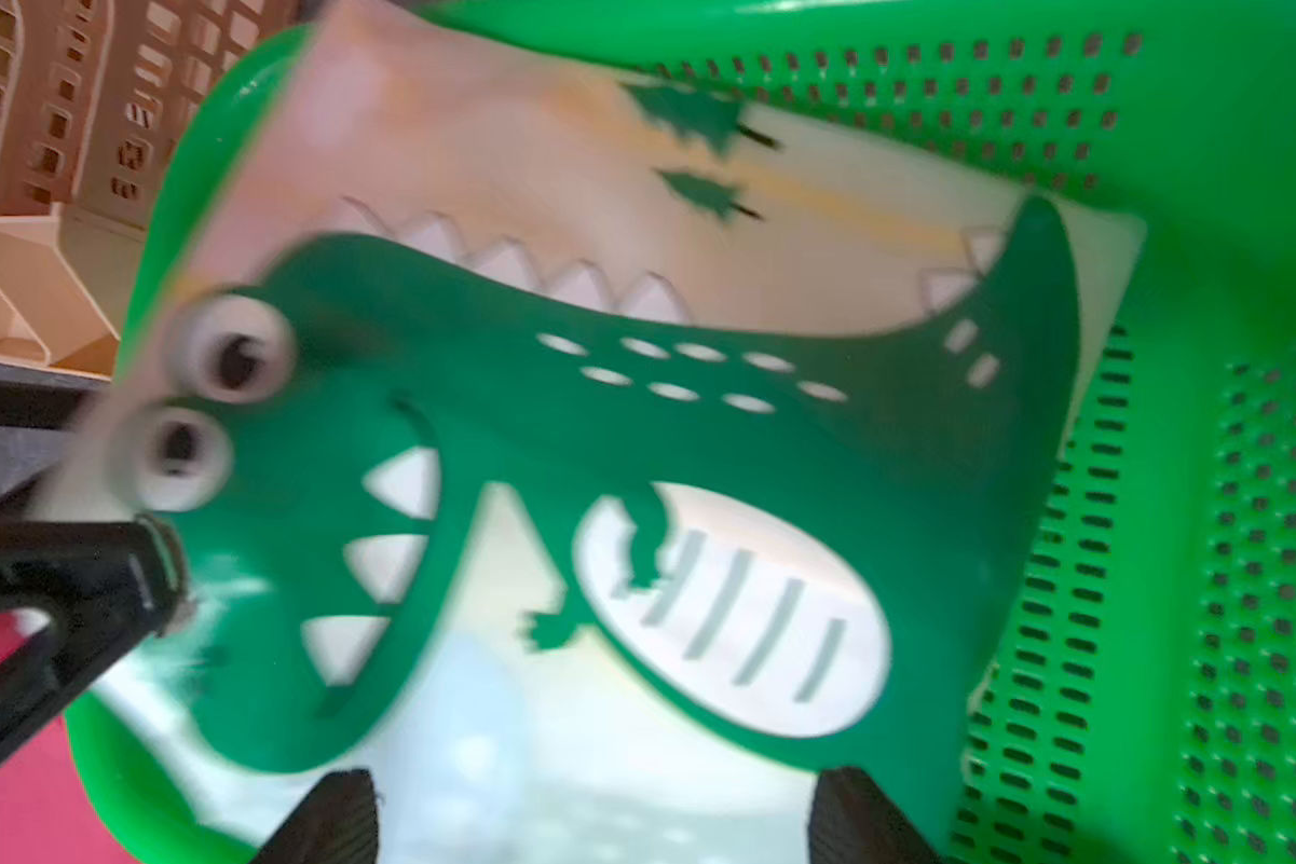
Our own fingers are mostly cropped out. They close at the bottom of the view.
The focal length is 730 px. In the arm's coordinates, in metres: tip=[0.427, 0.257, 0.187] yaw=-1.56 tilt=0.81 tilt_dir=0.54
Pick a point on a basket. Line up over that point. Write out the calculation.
Basket: pixel (1295, 825)
Going straight down, the gripper lands at: (747, 724)
Gap right in the picture ≈ 0.100 m
Gap up in the picture ≈ -0.014 m
Picture right, in the arm's axes = (cos(yaw), sin(yaw)) = (cos(-1.56), sin(-1.56)) = (0.011, -1.000)
Picture up, in the arm's axes = (-sin(yaw), cos(yaw)) = (1.000, 0.011)
Move = gap right × picture right + gap up × picture up = 0.100 × (0.011, -1.000) + (-0.014) × (1.000, 0.011) = (-0.013, -0.100) m
New position = tip + move = (0.427, 0.257) + (-0.013, -0.100) = (0.414, 0.157) m
Length of the move = √((-0.013)² + (-0.100)²) = 0.101 m
Lined up already (within 0.02 m)? 0.101 ≥ 0.02, so no
